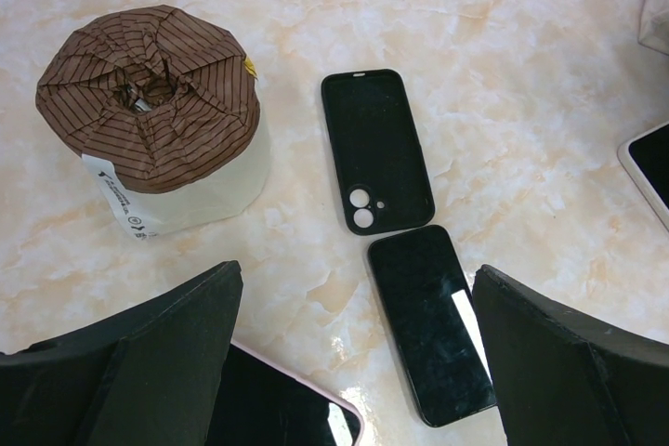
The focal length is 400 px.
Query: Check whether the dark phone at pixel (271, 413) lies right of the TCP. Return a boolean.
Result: False
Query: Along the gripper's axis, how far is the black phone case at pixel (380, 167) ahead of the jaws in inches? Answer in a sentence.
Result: The axial distance from the jaws to the black phone case at pixel (380, 167) is 7.1 inches.
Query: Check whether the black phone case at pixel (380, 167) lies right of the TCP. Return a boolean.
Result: True
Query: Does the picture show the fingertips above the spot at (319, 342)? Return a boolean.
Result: True.
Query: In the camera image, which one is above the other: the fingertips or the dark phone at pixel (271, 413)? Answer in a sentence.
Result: In the camera image, the fingertips are above the dark phone at pixel (271, 413).
